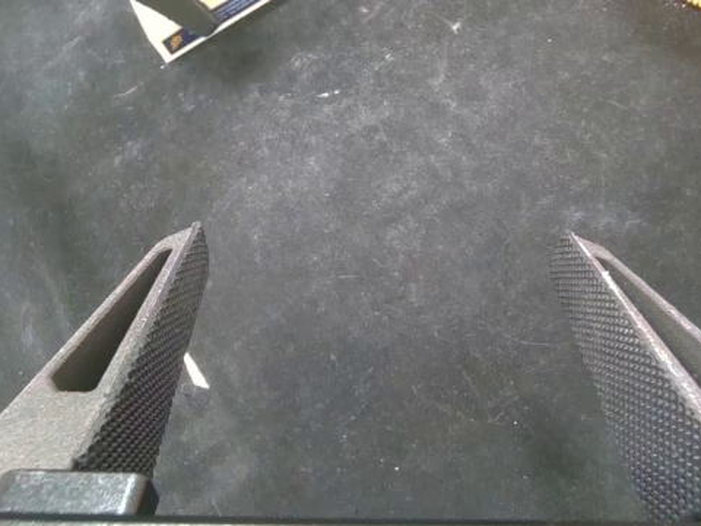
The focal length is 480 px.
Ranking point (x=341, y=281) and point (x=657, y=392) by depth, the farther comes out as point (x=341, y=281).
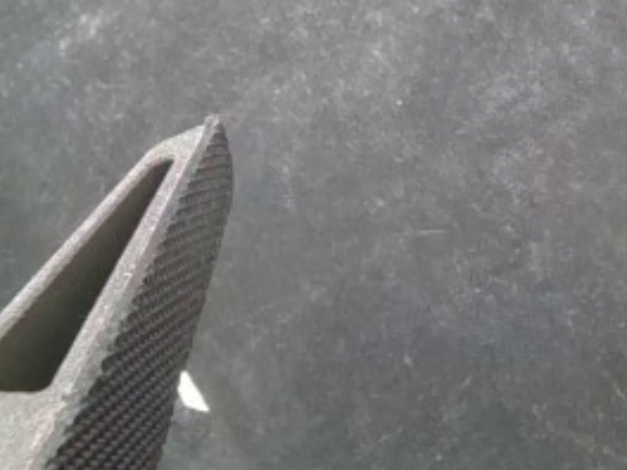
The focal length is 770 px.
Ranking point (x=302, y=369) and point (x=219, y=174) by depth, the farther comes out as point (x=302, y=369).
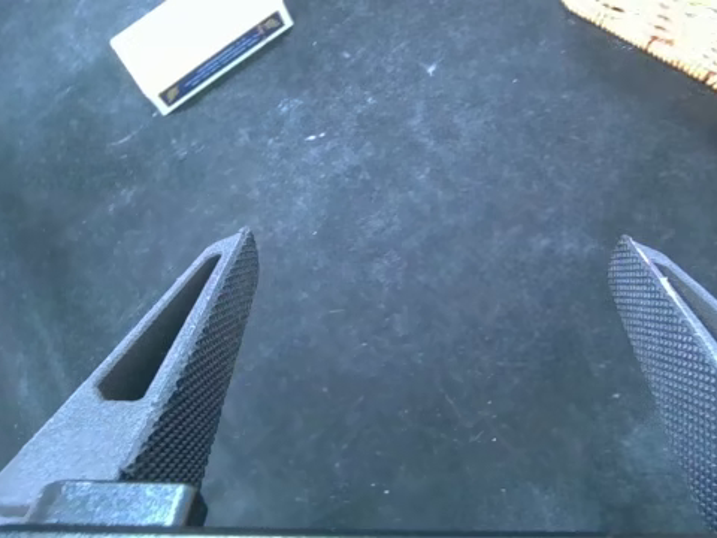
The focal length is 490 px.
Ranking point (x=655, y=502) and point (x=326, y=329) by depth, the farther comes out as point (x=326, y=329).
